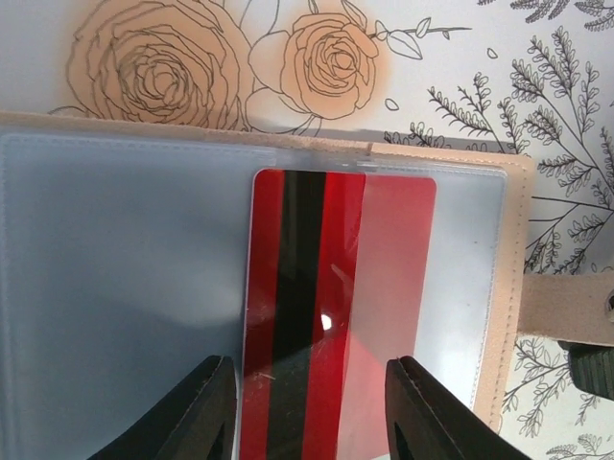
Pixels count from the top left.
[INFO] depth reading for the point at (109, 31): 9 cm
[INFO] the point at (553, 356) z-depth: 16 cm
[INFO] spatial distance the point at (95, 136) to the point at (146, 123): 1 cm
